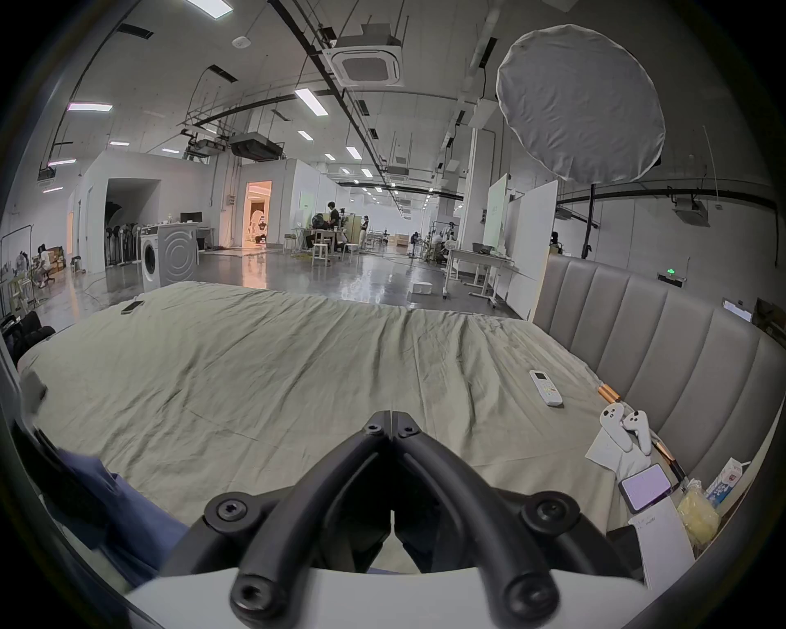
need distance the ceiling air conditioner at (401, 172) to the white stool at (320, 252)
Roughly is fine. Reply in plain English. It's about 434 cm.
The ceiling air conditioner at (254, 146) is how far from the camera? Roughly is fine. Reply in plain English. Roughly 466 cm from the viewpoint.
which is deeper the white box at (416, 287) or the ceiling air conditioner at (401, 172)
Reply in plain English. Farther: the ceiling air conditioner
